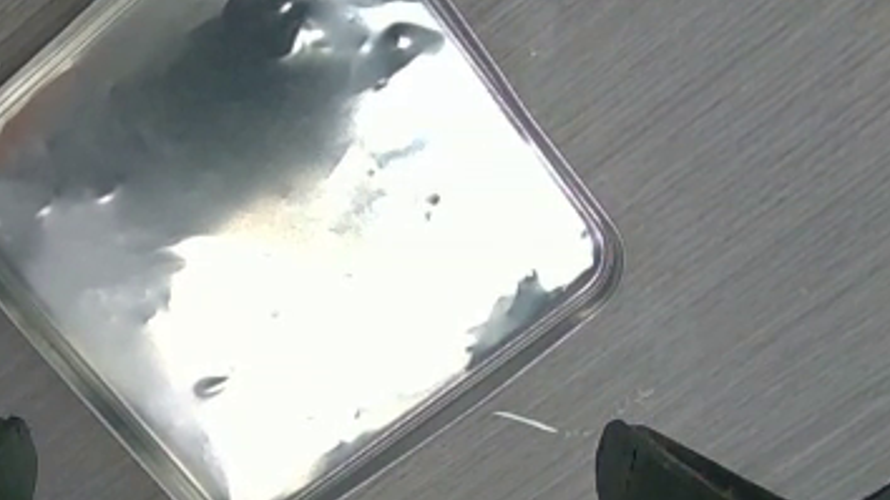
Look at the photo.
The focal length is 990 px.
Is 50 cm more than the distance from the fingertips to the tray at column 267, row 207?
Yep.
